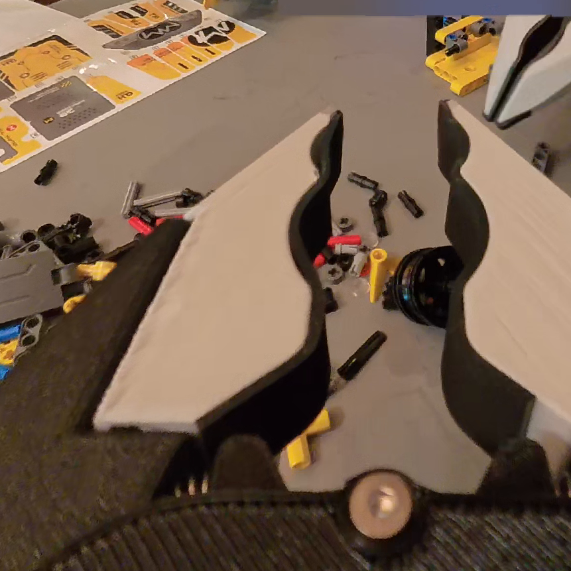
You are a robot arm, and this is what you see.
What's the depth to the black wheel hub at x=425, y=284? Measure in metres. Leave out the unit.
0.196
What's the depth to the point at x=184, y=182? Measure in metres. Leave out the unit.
0.289
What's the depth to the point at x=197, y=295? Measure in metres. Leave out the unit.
0.086
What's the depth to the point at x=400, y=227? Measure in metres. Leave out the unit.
0.247
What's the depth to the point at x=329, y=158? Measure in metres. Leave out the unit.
0.115
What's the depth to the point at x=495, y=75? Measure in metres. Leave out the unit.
0.211
